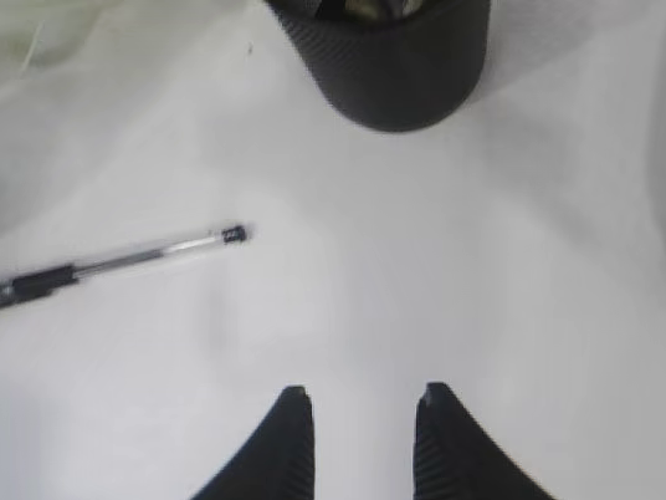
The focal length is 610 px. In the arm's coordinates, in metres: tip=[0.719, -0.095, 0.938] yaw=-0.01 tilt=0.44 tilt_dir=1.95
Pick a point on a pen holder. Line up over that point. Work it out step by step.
Pen holder: pixel (393, 56)
Where the gripper would land: (411, 327)
Offset right in the image ~ 0.000 m
Offset up in the image ~ 0.091 m
Image right, in the arm's axes = (cos(yaw), sin(yaw)) = (cos(-0.01), sin(-0.01)) = (1.000, -0.010)
Image up, in the arm's axes = (-sin(yaw), cos(yaw)) = (0.010, 1.000)
Move = offset right * image right + offset up * image up = 0.000 * (1.000, -0.010) + 0.091 * (0.010, 1.000) = (0.001, 0.091) m
Target = tip + move = (0.719, -0.095) + (0.001, 0.091) = (0.720, -0.004) m
Distance to move = sqrt(0.001**2 + 0.091**2) = 0.091 m
Lined up already (within 0.02 m)? 0.091 >= 0.02, so no
